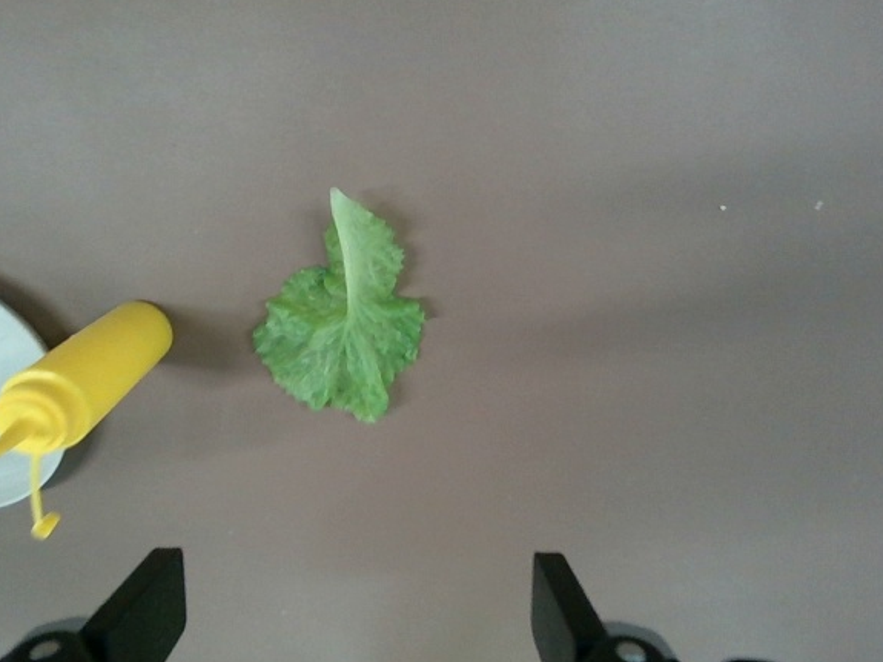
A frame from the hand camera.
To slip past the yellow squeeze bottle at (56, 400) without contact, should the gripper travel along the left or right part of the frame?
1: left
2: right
2: right

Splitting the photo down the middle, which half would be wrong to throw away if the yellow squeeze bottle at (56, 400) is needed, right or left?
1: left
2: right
1: left

